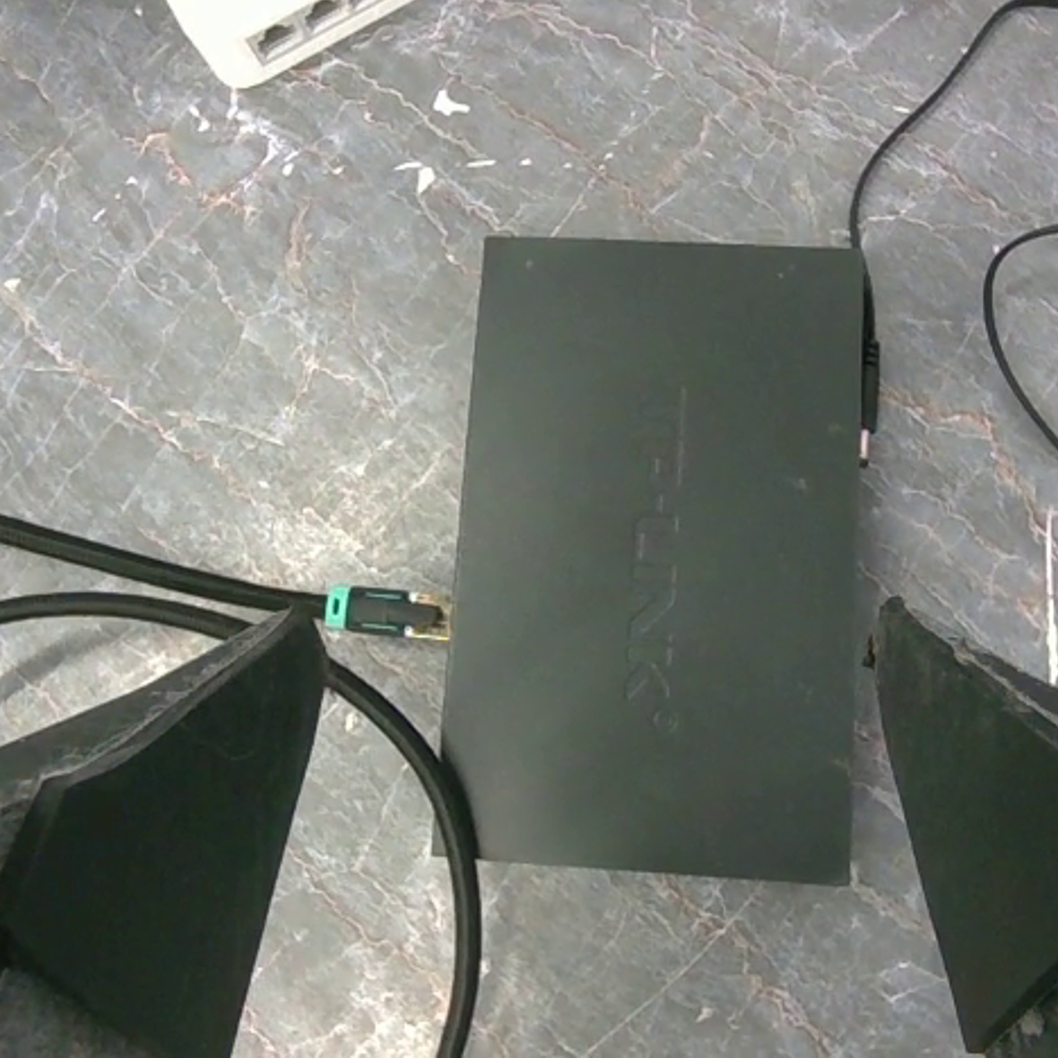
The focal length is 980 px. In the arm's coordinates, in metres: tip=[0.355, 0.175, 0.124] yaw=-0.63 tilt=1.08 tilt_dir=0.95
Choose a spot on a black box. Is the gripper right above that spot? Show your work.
Black box: at (654, 645)
Going straight down, the gripper lands at: (610, 659)
Gap right in the image: about 0.010 m
Gap up in the image: about 0.003 m
Image right, in the arm's axes = (cos(yaw), sin(yaw)) = (cos(-0.63), sin(-0.63)) = (0.808, -0.589)
Image up, in the arm's axes = (-sin(yaw), cos(yaw)) = (0.589, 0.808)
Move = gap right * image right + gap up * image up = 0.010 * (0.808, -0.589) + 0.003 * (0.589, 0.808) = (0.010, -0.003) m
Target = tip + move = (0.355, 0.175) + (0.010, -0.003) = (0.365, 0.172) m
Length of the move = sqrt(0.010^2 + (-0.003)^2) = 0.010 m
Lined up (within 0.02 m)? 0.010 < 0.02, so yes
